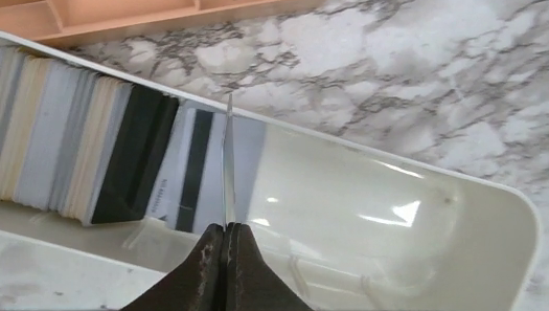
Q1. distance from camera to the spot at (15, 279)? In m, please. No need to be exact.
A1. Maybe 0.31 meters.

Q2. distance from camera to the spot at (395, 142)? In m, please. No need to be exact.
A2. Maybe 0.33 meters.

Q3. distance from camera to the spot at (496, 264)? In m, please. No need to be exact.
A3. Maybe 0.28 meters.

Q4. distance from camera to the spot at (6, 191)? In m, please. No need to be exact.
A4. Maybe 0.25 meters.

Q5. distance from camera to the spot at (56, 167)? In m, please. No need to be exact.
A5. Maybe 0.25 meters.

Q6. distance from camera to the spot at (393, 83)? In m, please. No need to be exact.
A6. Maybe 0.32 meters.

